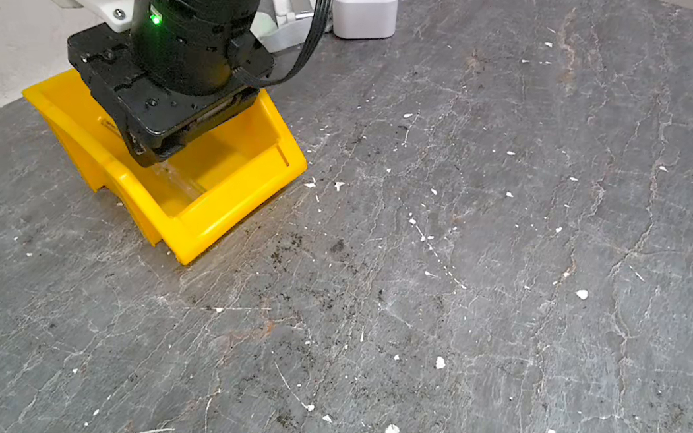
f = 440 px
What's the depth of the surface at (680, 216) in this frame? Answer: 0.341 m
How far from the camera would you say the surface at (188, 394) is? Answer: 0.269 m
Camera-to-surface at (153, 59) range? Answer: 0.257 m
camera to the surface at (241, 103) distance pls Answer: 0.314 m
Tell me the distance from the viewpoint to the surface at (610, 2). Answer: 0.590 m
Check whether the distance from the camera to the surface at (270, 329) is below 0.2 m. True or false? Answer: False
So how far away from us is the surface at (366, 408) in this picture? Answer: 0.256 m
